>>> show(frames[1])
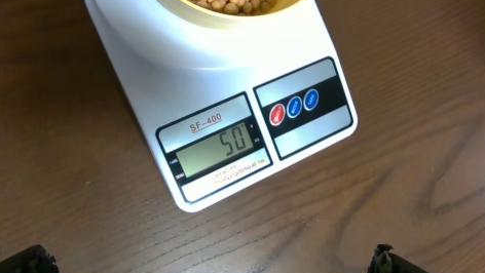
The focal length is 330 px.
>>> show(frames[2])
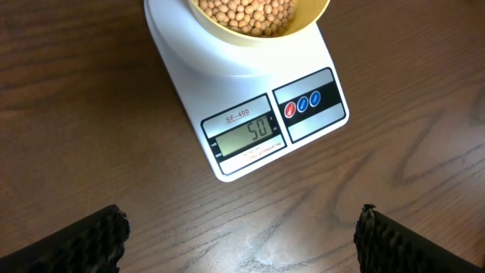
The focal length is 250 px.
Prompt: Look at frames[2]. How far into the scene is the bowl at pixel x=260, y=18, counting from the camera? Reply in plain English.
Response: Roughly 19.6 cm.

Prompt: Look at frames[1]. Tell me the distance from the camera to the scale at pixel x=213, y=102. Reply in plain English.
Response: It's roughly 22.3 cm from the lens.

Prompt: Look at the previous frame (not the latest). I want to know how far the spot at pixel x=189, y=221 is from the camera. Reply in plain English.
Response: Its depth is about 23.3 cm.

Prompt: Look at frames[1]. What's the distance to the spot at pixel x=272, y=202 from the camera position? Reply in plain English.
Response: The spot at pixel x=272, y=202 sits about 25.3 cm away.

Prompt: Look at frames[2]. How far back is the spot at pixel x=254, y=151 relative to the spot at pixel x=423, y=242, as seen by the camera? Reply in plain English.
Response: By about 16.1 cm.

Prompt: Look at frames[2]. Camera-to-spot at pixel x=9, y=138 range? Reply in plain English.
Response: The spot at pixel x=9, y=138 sits about 20.2 cm away.

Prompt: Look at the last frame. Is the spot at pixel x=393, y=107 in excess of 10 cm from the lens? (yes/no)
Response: yes

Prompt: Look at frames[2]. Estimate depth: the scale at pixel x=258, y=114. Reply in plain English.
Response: The camera is 22.8 cm from the scale at pixel x=258, y=114.

